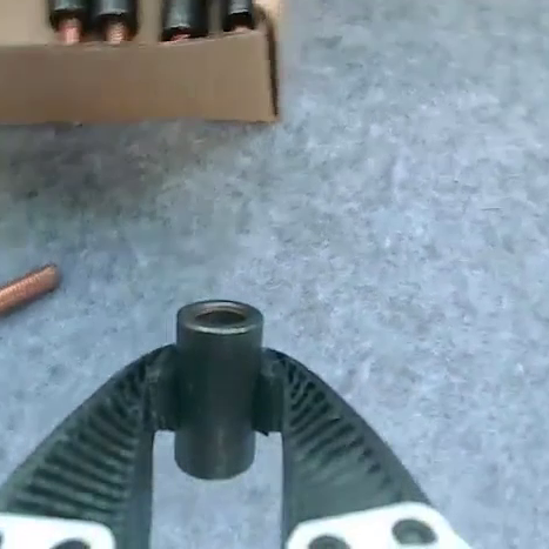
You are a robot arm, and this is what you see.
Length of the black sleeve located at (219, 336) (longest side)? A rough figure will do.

0.04 metres

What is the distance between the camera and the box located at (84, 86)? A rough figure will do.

0.18 metres

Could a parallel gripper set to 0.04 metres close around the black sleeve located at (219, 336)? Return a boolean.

true

